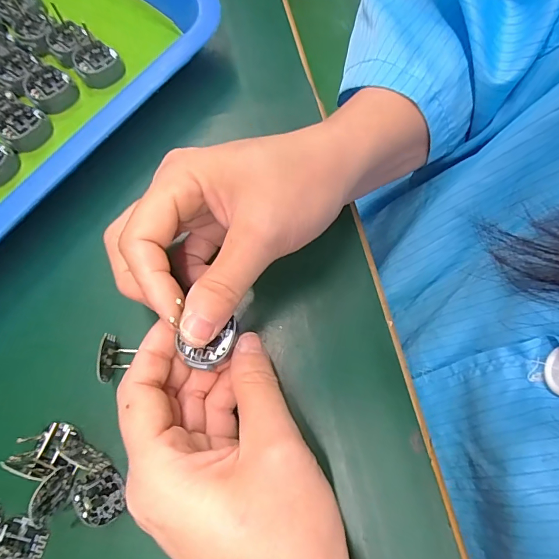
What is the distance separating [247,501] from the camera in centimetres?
13.3

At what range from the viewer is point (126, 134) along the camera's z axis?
0.24 meters

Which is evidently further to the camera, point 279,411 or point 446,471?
point 446,471

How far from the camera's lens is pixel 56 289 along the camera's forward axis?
0.23 m

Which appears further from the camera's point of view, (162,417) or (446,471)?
(446,471)

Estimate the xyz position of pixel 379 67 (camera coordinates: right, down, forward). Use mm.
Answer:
(51, -106, 205)

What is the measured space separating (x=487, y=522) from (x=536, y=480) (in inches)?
2.20

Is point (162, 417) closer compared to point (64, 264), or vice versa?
point (162, 417)

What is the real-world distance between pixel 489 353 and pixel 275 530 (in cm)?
12.4

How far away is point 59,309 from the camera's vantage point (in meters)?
0.23

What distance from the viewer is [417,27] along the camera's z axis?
0.21 meters

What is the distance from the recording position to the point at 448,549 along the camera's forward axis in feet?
0.61

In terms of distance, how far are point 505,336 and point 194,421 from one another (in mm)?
144

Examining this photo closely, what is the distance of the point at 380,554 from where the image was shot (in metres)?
0.19

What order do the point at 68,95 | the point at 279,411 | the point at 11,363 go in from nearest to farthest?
the point at 279,411 → the point at 11,363 → the point at 68,95

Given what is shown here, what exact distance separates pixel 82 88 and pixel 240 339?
0.20 m

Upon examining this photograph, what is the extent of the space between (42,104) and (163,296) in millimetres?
176

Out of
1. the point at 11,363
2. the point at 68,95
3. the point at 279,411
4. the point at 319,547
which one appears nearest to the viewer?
the point at 319,547

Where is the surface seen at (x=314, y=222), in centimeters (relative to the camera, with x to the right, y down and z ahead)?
(1.5, -2.4, 17.2)

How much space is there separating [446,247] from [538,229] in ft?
0.15

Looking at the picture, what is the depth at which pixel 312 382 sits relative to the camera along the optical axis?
9.09 inches

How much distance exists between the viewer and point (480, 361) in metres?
0.19

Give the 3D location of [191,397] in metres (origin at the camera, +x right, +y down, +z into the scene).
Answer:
(-0.040, 0.054, 0.186)
